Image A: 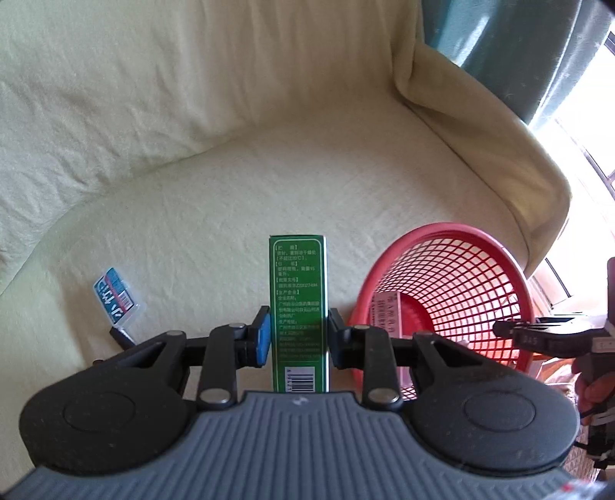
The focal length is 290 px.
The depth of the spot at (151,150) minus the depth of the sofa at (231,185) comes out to -0.07 meters.
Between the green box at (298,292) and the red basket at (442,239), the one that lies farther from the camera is the red basket.
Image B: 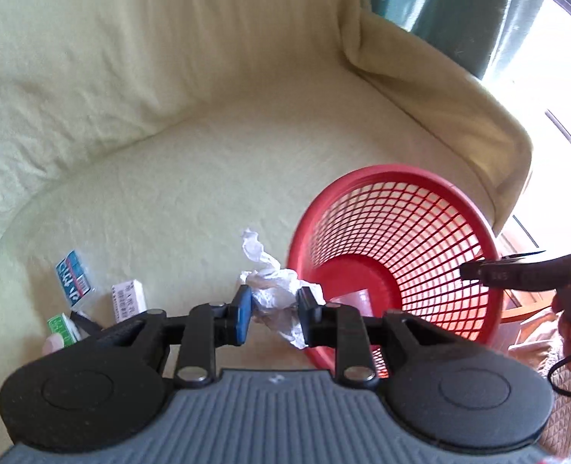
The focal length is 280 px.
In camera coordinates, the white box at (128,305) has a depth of 0.33 meters.
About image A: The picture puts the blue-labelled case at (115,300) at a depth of 0.35 meters.
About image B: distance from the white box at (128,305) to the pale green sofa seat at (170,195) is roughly 0.19 meters
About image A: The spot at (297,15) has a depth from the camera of 0.36 meters.
